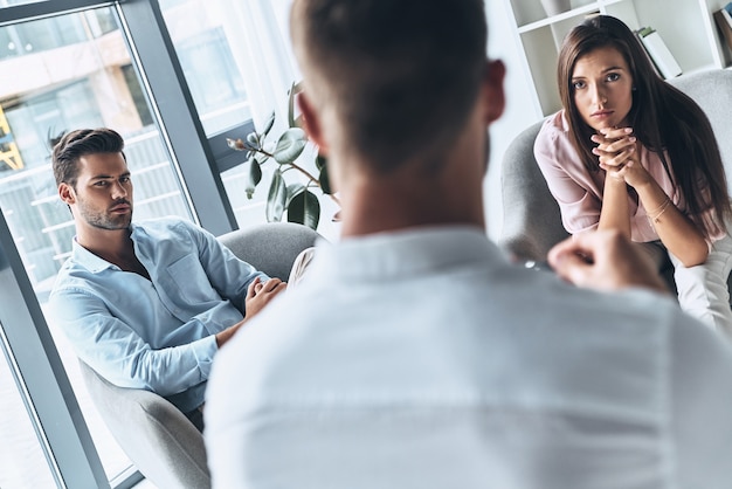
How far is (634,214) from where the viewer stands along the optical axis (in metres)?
2.59

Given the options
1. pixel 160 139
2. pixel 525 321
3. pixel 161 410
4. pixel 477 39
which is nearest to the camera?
pixel 525 321

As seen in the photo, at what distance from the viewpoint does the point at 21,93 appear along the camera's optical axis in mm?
3445

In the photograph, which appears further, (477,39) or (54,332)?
(54,332)

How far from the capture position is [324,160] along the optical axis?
3.53m

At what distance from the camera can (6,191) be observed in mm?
3268

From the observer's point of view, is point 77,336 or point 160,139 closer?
point 77,336

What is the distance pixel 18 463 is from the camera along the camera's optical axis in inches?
126

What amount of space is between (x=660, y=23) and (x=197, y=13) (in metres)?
2.12

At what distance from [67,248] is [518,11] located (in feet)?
7.19

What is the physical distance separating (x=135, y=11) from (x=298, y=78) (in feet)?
2.54

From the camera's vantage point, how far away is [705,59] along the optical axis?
146 inches

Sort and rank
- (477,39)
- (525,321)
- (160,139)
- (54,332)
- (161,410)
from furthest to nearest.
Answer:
1. (160,139)
2. (54,332)
3. (161,410)
4. (477,39)
5. (525,321)

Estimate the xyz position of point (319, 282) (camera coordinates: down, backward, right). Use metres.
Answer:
(0.03, -0.71, -0.04)

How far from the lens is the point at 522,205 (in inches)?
107

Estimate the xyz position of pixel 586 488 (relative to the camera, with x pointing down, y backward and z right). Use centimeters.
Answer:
(17, -61, 15)

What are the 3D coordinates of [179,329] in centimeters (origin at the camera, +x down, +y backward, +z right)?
(26, -270, -56)

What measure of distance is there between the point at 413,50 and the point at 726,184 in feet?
7.20

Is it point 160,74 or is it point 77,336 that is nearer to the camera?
point 77,336

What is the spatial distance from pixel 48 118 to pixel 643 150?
227 centimetres

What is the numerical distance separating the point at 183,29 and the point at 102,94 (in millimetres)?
603

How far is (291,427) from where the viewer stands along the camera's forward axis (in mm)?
658

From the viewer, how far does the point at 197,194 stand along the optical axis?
4082 mm
